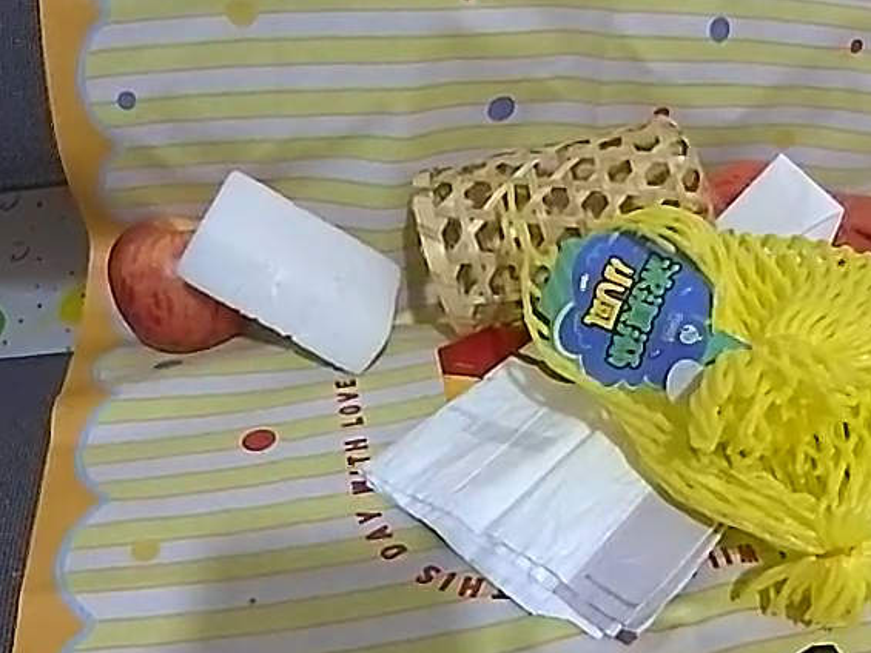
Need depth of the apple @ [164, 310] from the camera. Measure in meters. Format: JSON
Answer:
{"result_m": 0.462}
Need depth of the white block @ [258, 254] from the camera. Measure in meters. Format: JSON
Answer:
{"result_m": 0.425}
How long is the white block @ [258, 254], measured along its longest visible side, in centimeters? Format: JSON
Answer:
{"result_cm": 10.1}
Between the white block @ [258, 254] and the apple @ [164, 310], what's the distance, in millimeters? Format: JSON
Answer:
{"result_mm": 68}
